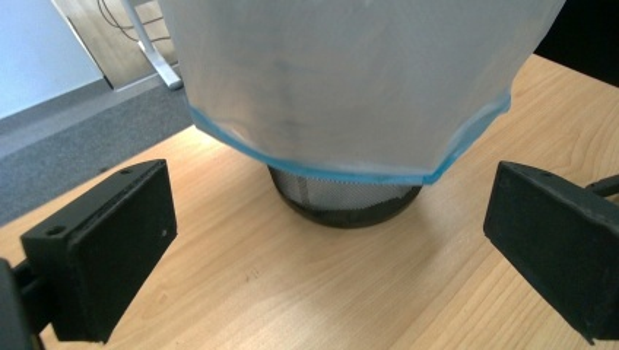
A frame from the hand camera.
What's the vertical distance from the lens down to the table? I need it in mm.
roughly 312 mm

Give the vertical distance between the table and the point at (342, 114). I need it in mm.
roughly 187 mm

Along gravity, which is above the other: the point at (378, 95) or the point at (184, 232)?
the point at (378, 95)

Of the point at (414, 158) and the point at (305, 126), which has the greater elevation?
the point at (305, 126)

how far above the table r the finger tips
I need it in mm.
roughly 221 mm

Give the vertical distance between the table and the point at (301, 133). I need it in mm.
roughly 166 mm

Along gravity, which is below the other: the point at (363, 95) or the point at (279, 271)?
the point at (279, 271)

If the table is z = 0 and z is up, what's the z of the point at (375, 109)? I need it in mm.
roughly 191 mm

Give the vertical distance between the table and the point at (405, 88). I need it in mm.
roughly 207 mm

